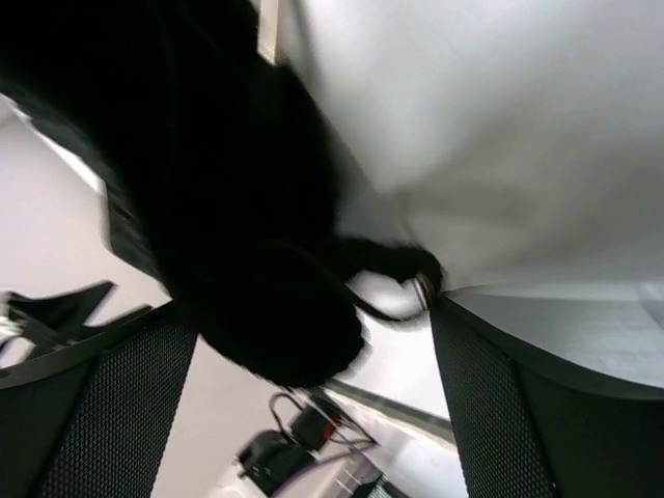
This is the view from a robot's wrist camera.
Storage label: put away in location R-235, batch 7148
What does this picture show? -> It shows a blurry close-up of a dark, soft-looking item, probably fabric, by two dark ridged gripper fingers, with white surfaces around it.
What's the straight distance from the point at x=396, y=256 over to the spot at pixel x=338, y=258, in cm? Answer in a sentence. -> The distance of the point at x=396, y=256 from the spot at pixel x=338, y=258 is about 2.0 centimetres.
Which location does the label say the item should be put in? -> The label says it should go in location R-235.
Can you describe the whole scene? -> A black, soft-looking item, probably cloth, stretches from the upper left toward two dark ridged gripper fingers, and a dark loop sticks out near the right finger. Pale white surfaces fill much of the view. Some dark equipment and cables are blurred at the bottom.
